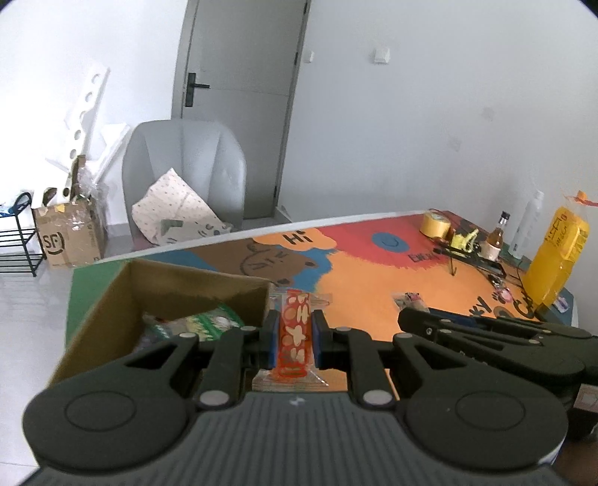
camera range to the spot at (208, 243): 50.4 centimeters
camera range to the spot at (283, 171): 215.9 centimeters
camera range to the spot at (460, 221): 89.9 centimeters
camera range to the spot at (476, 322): 17.0 centimeters
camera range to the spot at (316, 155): 176.7 centimeters
